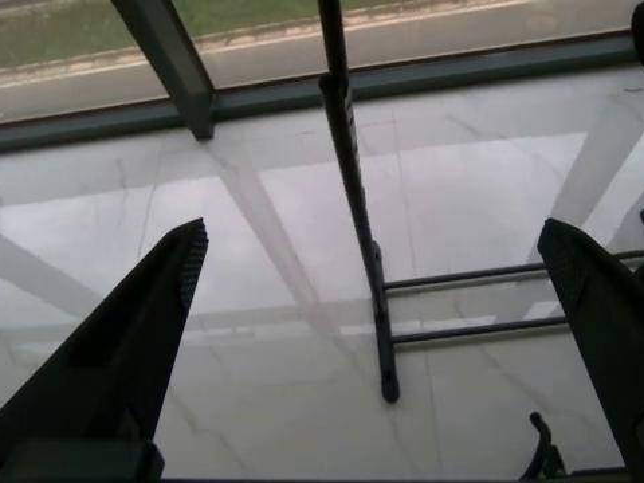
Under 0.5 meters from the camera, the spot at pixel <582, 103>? no
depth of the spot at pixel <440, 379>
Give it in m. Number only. 0.99
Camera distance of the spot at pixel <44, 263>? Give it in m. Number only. 1.28
